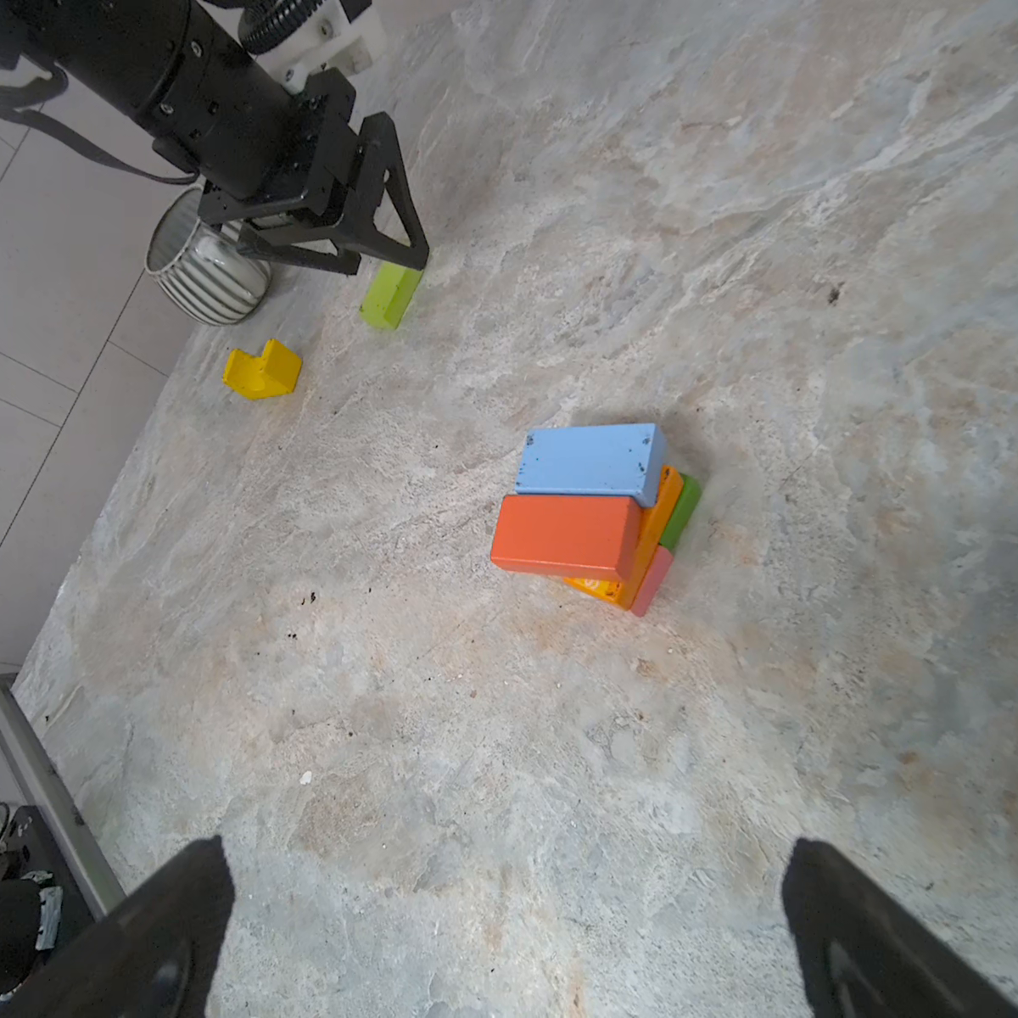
### Is the orange-red block near [562, 535] less than 0.06 meters in width? (yes/no)
yes

### With the gripper fingers opening to 0.05 meters, is the blue block near [573, 461] too wide to fit between them? (yes/no)
no

### Would the green block near [693, 485] have to shift to the right or to the left to be centred horizontally in the shot?
left

